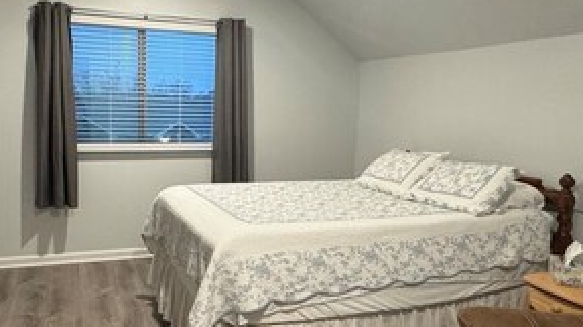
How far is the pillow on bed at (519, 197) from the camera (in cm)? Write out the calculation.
Opposite edges: (499, 207), (544, 206)
True size ~ 25.2 cm
Apparent size = sqrt((544 - 499)**2 + (207 - 206)**2) = 45 px
Focal length ~ 530 px
Depth = focal length * true size / apparent size = 530 * 25.2 / 45 = 296.8 cm
